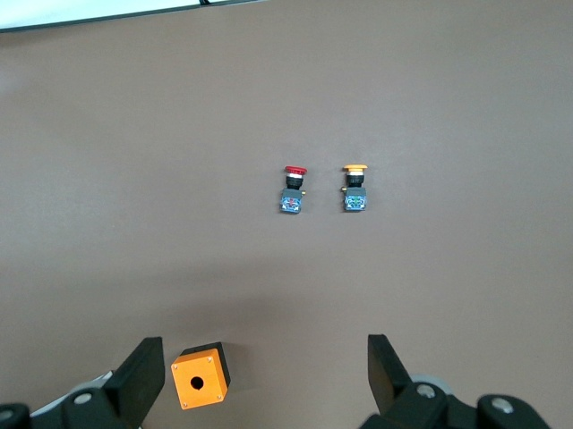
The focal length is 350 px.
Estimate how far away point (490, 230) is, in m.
0.597
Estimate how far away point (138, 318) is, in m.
0.624
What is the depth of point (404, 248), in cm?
60.4
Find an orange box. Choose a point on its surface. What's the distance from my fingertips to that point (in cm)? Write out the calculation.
Where the fingertips would meet: pixel (265, 341), depth ≈ 16.4 cm
Orange box: pixel (200, 370), depth ≈ 55.7 cm
Ahead = object depth - fingertip depth = 55.7 - 16.4 = 39.3 cm
Right of the fingertips ≈ -13.2 cm
Down from the fingertips ≈ 19.1 cm
Total distance = √(ahead² + right² + down²) = √(39.3² + (-13.2)² + 19.1²) = 45.6 cm
